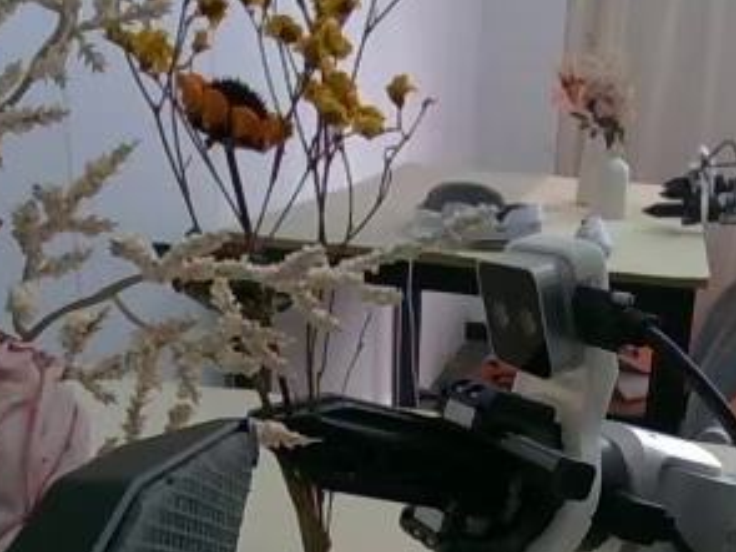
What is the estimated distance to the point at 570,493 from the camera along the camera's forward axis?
348 millimetres

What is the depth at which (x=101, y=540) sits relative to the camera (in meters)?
0.072

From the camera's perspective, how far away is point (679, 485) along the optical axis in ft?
1.277

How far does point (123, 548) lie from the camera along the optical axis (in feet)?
0.234

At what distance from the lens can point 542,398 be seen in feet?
1.208

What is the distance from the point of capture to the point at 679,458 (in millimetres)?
395

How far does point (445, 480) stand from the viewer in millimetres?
351

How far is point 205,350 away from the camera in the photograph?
0.624 feet

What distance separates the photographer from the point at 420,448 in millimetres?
346
